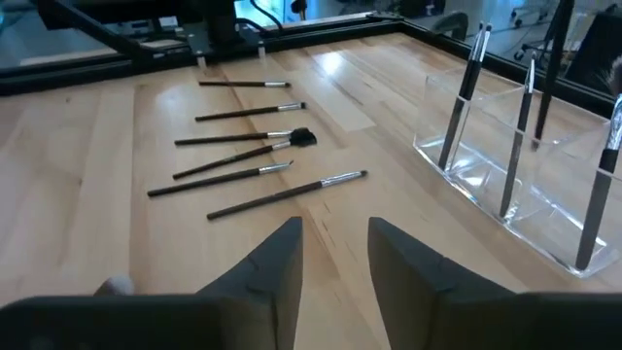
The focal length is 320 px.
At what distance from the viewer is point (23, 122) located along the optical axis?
40.2cm

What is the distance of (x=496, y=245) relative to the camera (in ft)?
0.787

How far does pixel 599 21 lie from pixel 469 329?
8.328ft

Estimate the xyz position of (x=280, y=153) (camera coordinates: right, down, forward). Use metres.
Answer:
(-0.030, -0.026, 0.337)

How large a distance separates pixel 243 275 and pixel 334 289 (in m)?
0.164

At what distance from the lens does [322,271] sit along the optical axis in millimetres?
226

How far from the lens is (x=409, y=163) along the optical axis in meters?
0.319

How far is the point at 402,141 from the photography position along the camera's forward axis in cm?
35.0

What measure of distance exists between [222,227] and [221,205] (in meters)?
0.026

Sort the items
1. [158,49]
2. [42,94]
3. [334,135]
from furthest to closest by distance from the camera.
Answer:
[158,49]
[42,94]
[334,135]

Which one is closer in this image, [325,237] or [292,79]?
[325,237]

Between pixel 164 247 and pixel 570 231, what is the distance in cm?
32.0

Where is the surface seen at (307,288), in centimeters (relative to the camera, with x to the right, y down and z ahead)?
(0.0, 7.6, 21.6)

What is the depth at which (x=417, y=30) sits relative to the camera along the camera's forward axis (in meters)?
0.616

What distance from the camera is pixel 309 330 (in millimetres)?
194

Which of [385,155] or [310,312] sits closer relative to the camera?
[310,312]

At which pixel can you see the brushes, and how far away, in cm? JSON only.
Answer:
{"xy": [241, 156], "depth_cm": 33.0}

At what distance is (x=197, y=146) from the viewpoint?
35.0cm
